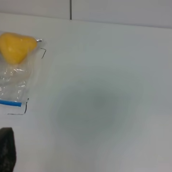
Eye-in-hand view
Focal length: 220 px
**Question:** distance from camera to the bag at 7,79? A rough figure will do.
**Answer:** approx. 0.52 m

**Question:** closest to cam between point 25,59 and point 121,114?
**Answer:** point 121,114

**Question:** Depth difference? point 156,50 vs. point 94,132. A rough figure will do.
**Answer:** approx. 0.18 m

